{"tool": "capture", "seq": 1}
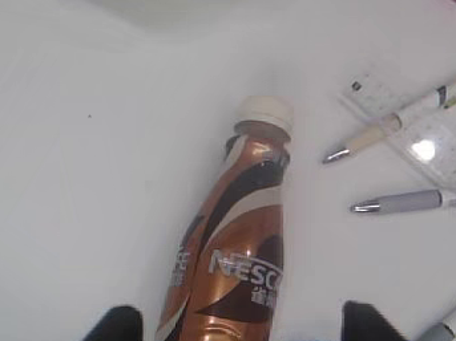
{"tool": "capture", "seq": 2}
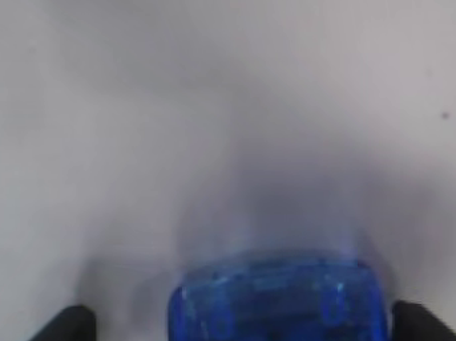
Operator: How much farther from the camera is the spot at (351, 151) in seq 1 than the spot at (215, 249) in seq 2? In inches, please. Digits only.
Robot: 11.2
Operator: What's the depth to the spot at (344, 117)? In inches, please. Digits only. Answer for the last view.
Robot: 4.3
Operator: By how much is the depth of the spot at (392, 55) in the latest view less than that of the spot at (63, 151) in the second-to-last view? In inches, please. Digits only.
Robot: 11.1
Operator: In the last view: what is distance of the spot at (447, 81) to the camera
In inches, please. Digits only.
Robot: 4.2
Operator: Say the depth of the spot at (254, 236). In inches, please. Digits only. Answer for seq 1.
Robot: 13.1
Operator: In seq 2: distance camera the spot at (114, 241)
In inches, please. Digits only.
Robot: 4.6
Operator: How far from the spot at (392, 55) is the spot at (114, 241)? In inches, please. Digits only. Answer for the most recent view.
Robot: 2.2
